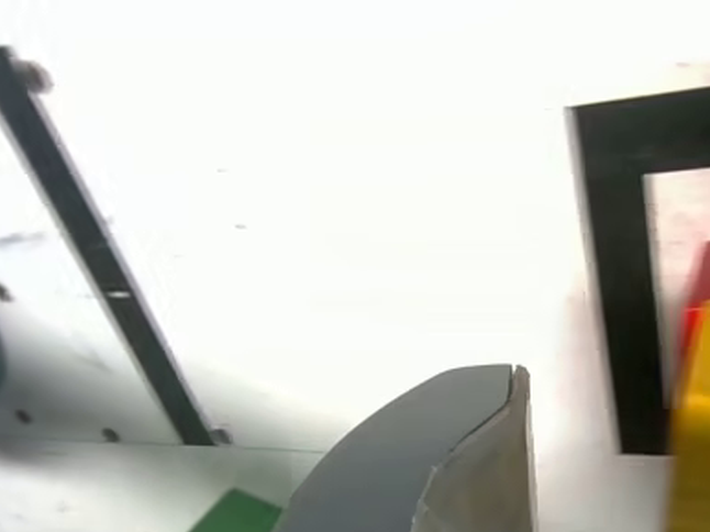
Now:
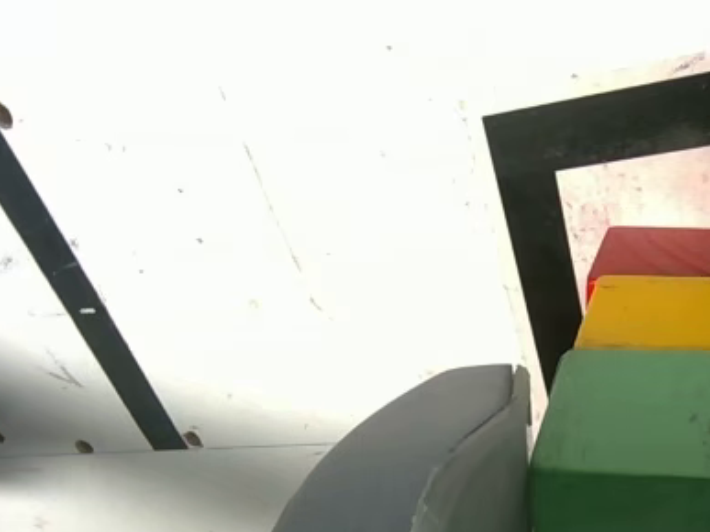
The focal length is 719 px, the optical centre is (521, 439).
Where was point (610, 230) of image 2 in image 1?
[706, 245]
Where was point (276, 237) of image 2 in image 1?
[325, 229]
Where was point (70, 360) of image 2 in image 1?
[99, 345]
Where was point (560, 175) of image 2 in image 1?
[649, 179]
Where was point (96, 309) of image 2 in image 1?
[128, 293]
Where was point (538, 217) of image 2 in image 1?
[623, 225]
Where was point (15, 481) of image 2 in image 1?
[39, 464]
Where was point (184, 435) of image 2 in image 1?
[213, 432]
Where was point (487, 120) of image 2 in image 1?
[575, 111]
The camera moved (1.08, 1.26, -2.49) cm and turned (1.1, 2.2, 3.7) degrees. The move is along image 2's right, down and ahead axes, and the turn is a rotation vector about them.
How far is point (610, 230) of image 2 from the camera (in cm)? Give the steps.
Same point in image 1: (706, 245)
Lens distortion: small
Without the rotation = (706, 245) rotated by (-1.1, -2.2, -3.7) degrees = (664, 251)
Parallax in x = 664 - 610 = 54 px
Pixels from centre = 664 - 521 = 143 px
Depth = (focal length × move right - pixels from centre × move ahead) / parallax = (719 × 1.08 - 143 × (-2.49)) / 54 = (776.52 - (-356.07)) / 54 = 1132.59 / 54 = 21.0 cm
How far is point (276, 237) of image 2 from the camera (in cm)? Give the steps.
Same point in image 1: (325, 229)
Lens distortion: small
Without the rotation = (325, 229) rotated by (-1.1, -2.2, -3.7) degrees = (283, 256)
Parallax in y = 256 - 237 = 19 px
Pixels from centre = 256 - 439 = -183 px
Depth = (focal length × move down - pixels from centre × move ahead) / parallax = (719 × 1.26 - (-183) × (-2.49)) / 19 = (905.94 - 455.67) / 19 = 450.27 / 19 = 23.7 cm
